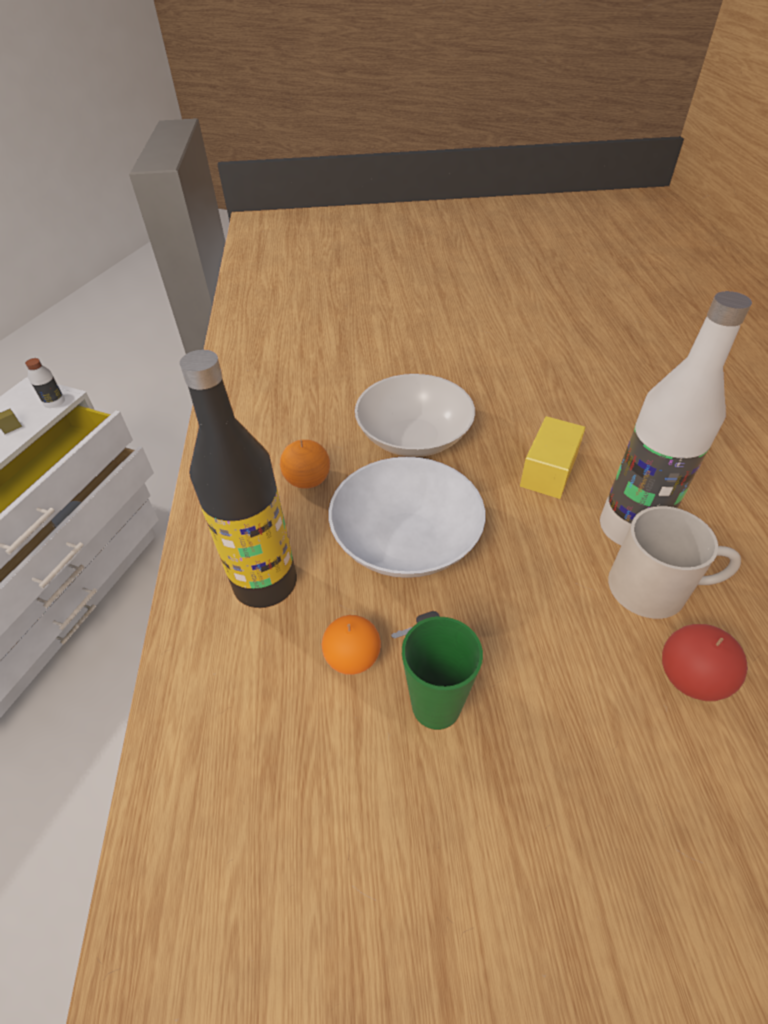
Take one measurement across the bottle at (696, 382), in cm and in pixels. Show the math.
Physical size ≈ 30.1 cm
Edge pixels: (617, 542), (741, 294)
Size in pixels = √((741 - 617)² + (542 - 294)²) = 277 px
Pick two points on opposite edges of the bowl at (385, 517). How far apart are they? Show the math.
Physical size ≈ 18.3 cm
Edge pixels: (329, 517), (484, 517)
Size in pixels = 484 - 329 = 155 px
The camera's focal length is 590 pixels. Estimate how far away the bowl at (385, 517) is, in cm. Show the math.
Distance = focal length · physical size / size in pixels = 590 · 18.3 / 155 = 69.7 cm
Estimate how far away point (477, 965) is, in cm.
44.5
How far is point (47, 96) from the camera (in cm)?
244.8
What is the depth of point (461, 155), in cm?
137.1
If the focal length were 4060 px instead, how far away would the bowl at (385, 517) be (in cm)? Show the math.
Distance = focal length · physical size / size in pixels = 4060 · 18.3 / 155 = 479.3 cm
